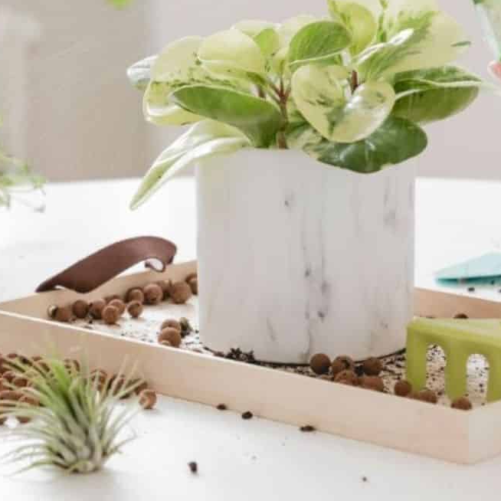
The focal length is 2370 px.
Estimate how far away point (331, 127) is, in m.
1.34
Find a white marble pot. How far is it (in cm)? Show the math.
Location: (302, 257)
Opposite edges: (198, 224), (411, 289)
Size in the image = sqrt((411 - 198)^2 + (289 - 224)^2) = 223 px
True size ≈ 13.0 cm
Distance = focal length * true size / size in the image = 2370 * 13.0 / 223 = 138.2 cm
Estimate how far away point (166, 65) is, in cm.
141.3
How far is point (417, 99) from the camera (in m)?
1.40
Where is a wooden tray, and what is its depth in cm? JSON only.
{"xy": [324, 394], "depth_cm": 129.7}
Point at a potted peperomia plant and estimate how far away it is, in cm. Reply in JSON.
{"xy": [308, 165], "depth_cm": 137.5}
